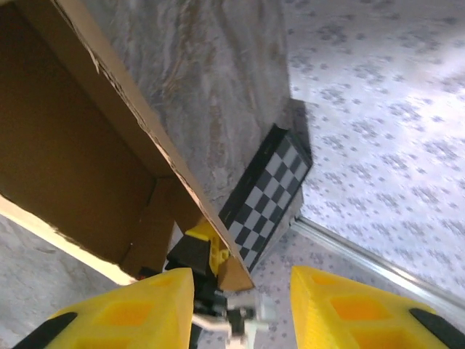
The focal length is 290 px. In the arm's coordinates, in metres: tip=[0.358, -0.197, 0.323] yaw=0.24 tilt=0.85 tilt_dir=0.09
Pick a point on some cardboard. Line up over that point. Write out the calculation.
Cardboard: pixel (96, 179)
Going straight down, the gripper lands at: (16, 113)
Error right in the image ≈ 0.047 m
Error up in the image ≈ -0.092 m
Image right, in the arm's axes = (cos(yaw), sin(yaw)) = (cos(0.24), sin(0.24)) = (0.971, 0.238)
Image up, in the arm's axes = (-sin(yaw), cos(yaw)) = (-0.238, 0.971)
Move = error right * image right + error up * image up = 0.047 * (0.971, 0.238) + (-0.092) * (-0.238, 0.971) = (0.068, -0.078) m
Target = tip + move = (0.358, -0.197) + (0.068, -0.078) = (0.426, -0.275) m
Length of the move = sqrt(0.068^2 + (-0.078)^2) = 0.103 m
Already lined up (within 0.02 m)? 0.103 >= 0.02, so no
